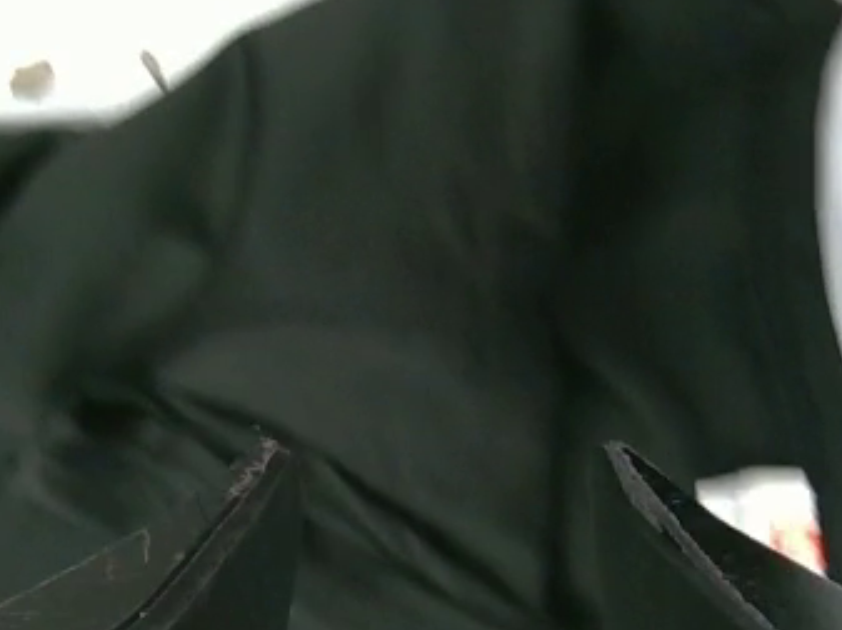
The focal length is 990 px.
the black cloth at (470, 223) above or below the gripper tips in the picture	above
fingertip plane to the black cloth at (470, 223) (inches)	2.1
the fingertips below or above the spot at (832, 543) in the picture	above
